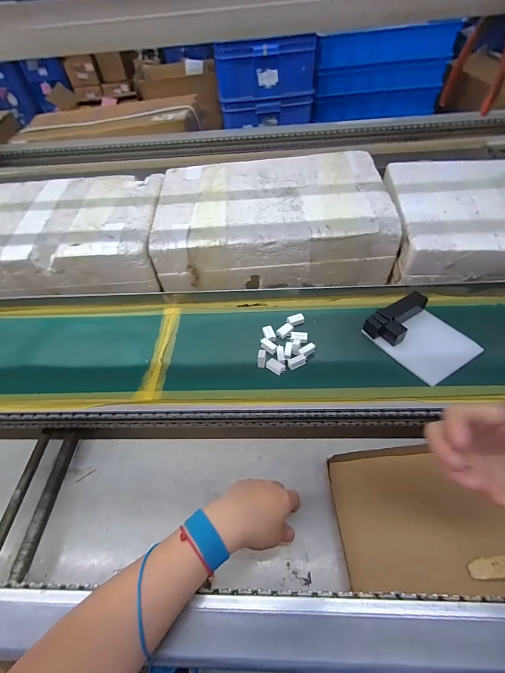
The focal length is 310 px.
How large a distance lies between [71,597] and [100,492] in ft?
0.55

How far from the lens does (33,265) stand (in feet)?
1.88

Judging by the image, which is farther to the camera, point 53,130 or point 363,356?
point 53,130

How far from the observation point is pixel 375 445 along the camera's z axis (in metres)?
0.51

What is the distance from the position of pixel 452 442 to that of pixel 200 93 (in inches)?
94.60

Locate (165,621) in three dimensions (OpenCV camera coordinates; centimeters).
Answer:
(-7.2, 23.6, 25.7)

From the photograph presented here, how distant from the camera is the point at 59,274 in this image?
592 mm

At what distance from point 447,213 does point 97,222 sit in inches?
26.13

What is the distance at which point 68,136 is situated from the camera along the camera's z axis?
115.6 cm

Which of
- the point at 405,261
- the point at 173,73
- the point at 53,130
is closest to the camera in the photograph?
the point at 405,261

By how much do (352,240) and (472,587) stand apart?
51.5 cm

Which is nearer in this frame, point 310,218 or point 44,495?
point 44,495

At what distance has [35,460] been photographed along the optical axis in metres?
0.48

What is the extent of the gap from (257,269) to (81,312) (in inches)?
13.17

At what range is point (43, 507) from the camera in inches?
17.01

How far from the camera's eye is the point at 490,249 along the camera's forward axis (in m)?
0.51

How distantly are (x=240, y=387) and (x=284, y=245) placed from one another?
0.898ft

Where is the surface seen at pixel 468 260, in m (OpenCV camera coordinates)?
(0.371, -0.130, 0.532)

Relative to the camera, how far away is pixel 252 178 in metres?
0.67

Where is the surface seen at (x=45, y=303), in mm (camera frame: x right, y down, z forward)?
(-386, -62, 578)

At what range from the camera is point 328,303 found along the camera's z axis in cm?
52.6

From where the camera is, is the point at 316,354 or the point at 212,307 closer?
the point at 316,354

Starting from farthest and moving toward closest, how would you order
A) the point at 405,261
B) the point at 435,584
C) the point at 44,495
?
1. the point at 405,261
2. the point at 44,495
3. the point at 435,584
